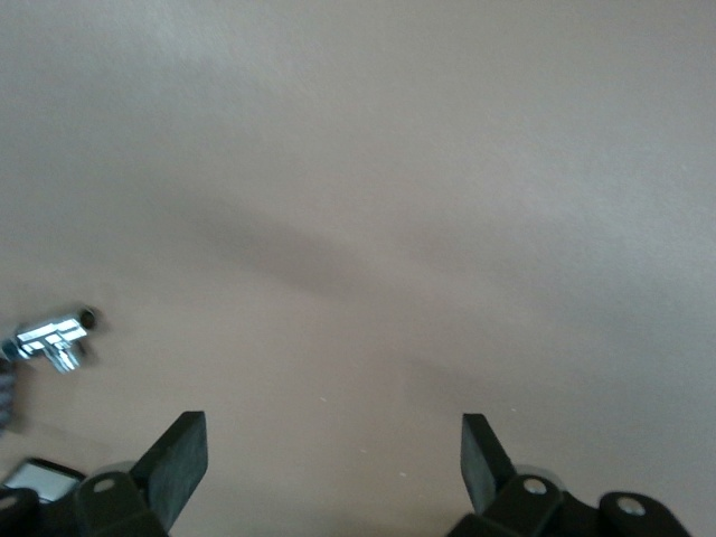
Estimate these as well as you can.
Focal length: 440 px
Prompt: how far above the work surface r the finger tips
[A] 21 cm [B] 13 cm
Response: B

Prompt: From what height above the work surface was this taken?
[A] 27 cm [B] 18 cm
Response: A

